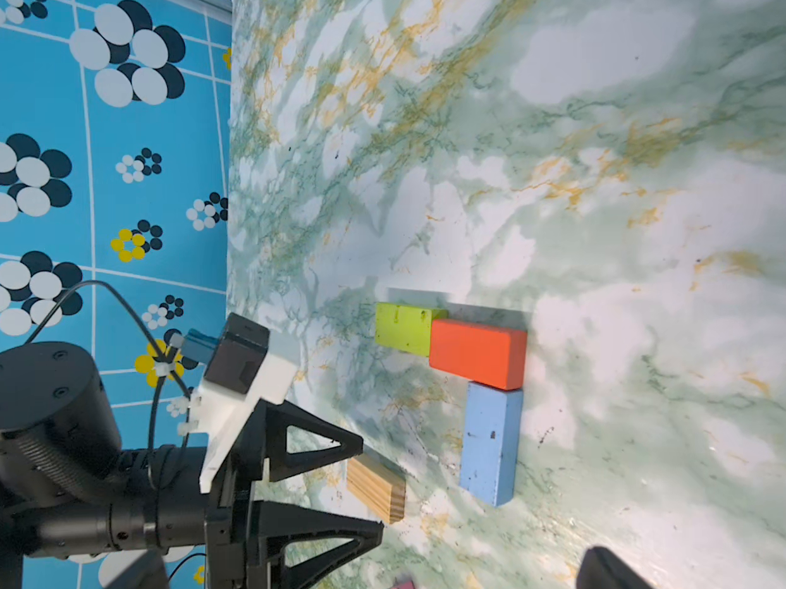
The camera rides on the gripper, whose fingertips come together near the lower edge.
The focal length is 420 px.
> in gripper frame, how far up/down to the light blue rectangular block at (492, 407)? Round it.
4 cm down
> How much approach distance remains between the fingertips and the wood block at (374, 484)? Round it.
approx. 17 cm
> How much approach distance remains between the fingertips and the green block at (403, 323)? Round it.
approx. 19 cm
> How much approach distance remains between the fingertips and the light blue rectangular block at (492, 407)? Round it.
approx. 12 cm
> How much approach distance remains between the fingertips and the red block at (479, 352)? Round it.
approx. 14 cm
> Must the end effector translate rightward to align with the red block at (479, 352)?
yes
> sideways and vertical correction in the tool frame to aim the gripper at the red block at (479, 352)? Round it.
6 cm right; 2 cm down
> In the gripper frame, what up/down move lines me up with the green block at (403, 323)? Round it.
3 cm down
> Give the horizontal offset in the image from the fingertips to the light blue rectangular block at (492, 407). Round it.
7 cm right
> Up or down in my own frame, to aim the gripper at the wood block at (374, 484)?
down
